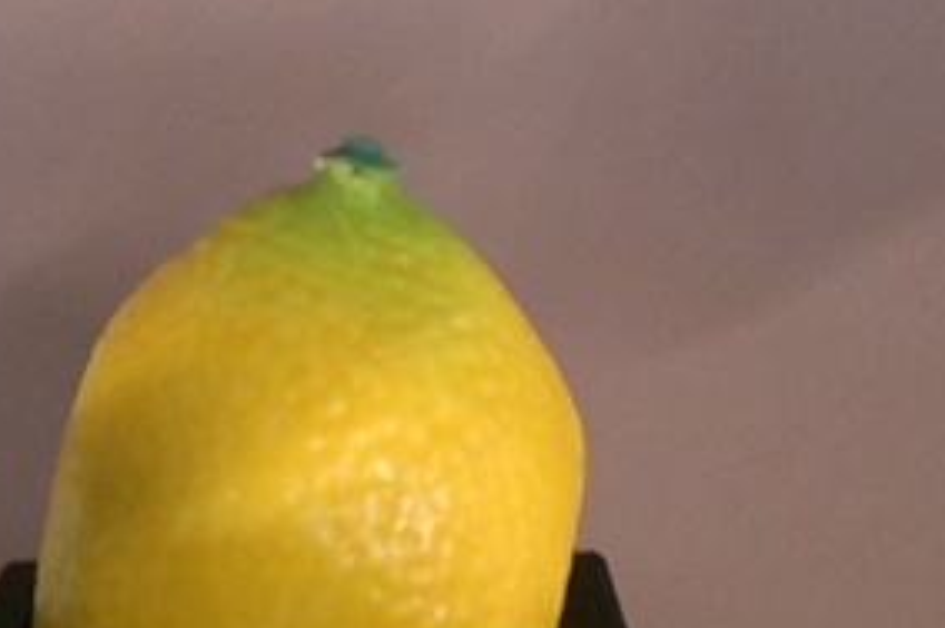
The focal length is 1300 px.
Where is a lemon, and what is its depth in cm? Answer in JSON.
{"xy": [318, 506], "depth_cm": 12.1}
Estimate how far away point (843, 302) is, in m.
0.287
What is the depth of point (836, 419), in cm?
29.2
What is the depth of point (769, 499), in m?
0.295
